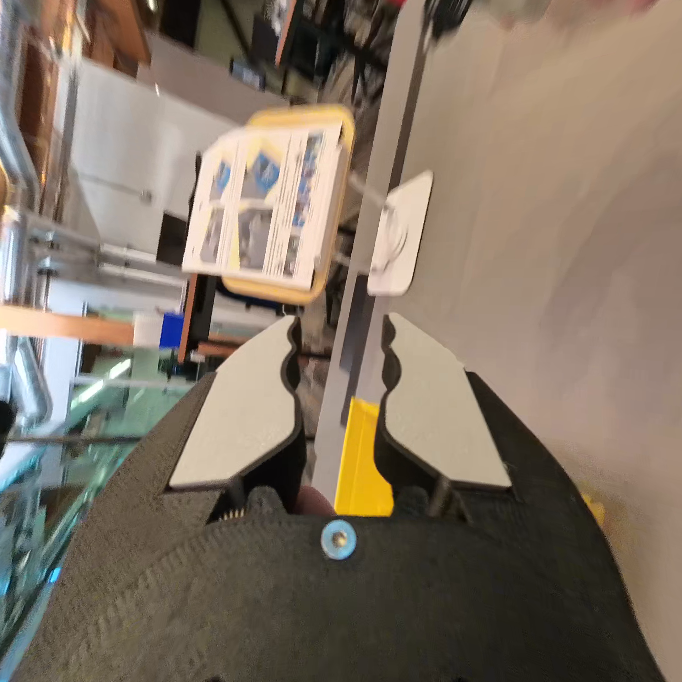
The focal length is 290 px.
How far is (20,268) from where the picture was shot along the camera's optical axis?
231.8cm

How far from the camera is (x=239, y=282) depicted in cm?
56.5

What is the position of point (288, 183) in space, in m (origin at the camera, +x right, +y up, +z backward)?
(-0.095, 0.286, -0.521)

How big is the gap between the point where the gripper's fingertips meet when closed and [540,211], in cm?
32.7

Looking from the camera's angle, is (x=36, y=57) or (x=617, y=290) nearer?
(x=617, y=290)

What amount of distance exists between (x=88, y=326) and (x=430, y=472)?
10.019ft

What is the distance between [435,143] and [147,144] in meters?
4.88

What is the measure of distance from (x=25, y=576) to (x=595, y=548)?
20.423ft

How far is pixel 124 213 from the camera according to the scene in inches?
151.34

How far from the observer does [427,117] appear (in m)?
0.56

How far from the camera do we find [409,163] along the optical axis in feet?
1.95

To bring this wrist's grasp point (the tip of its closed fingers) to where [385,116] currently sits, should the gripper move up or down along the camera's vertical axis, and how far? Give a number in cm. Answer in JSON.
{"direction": "up", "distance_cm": 56.1}

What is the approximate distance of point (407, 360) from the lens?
3.79 inches

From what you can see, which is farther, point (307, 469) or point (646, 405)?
point (307, 469)

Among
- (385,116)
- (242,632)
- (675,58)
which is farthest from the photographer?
(385,116)

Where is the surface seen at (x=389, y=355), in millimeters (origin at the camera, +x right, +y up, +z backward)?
(17, -5, -100)

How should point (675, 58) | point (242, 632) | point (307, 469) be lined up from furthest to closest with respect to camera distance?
point (307, 469) → point (675, 58) → point (242, 632)

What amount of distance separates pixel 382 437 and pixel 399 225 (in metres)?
0.58

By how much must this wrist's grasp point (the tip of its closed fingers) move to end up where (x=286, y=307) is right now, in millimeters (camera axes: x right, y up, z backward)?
(-404, 235, -1973)

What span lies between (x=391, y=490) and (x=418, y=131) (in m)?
0.69

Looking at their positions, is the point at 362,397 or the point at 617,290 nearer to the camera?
the point at 617,290

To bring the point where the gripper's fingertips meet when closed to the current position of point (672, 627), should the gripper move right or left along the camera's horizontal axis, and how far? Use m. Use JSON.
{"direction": "right", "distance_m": 0.233}

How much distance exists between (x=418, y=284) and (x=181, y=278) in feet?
14.65

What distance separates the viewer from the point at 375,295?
0.64m

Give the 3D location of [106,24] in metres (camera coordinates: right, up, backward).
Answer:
(-3.829, 5.176, -4.677)

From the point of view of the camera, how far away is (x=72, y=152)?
11.644 feet

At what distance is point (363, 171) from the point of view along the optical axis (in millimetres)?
2577
